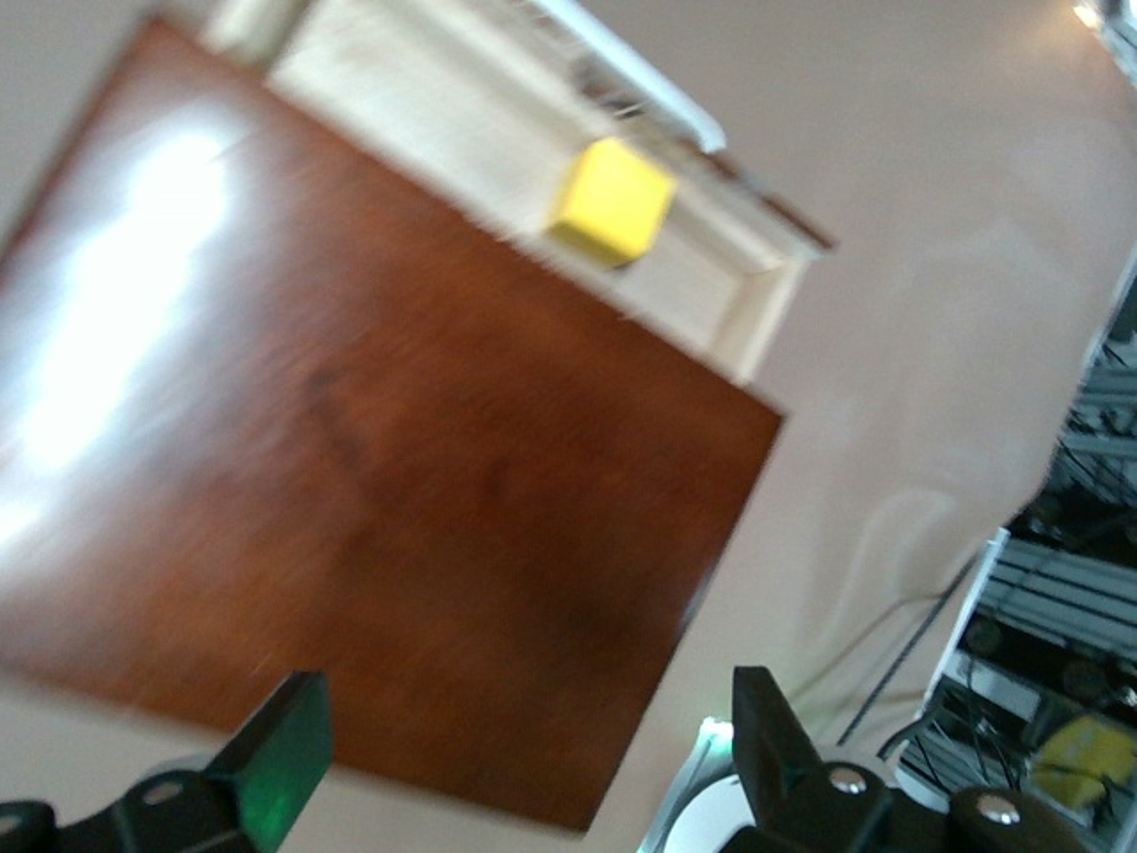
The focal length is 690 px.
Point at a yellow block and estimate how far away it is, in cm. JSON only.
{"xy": [613, 203], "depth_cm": 38.2}
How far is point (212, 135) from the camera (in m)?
0.27
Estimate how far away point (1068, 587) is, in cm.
127.7
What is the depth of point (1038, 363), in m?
0.74
